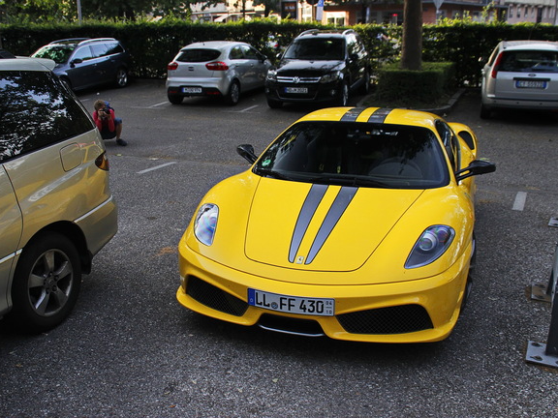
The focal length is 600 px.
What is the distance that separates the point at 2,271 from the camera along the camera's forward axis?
11.5 feet

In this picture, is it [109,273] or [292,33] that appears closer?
[109,273]

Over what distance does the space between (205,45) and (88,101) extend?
4.07 meters

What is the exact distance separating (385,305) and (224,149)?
728 centimetres

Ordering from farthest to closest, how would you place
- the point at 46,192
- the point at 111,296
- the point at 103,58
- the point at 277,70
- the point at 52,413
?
the point at 103,58, the point at 277,70, the point at 111,296, the point at 46,192, the point at 52,413

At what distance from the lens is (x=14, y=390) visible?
3.41 meters

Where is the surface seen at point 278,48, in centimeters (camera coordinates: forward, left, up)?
(1971, 2, 525)

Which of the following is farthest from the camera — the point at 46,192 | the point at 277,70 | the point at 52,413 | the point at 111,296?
the point at 277,70

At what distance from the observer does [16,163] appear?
3704 mm

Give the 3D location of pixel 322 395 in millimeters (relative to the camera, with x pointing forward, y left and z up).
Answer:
(3380, -242, -1046)

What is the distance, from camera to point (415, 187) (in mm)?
4501

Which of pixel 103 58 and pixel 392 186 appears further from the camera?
pixel 103 58

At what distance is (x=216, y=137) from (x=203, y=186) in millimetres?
3682

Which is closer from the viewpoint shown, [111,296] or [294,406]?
[294,406]

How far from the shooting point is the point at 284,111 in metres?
14.6

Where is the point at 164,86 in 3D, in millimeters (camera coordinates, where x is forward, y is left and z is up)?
(19416, 3719, 3970)

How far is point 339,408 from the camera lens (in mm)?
3263

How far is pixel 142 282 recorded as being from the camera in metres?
4.92

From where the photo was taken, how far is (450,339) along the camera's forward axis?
4.02 m

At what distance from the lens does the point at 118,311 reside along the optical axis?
4.40m

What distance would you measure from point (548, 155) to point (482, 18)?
9.93 metres

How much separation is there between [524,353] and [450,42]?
1480 centimetres

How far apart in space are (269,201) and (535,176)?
5.70 m
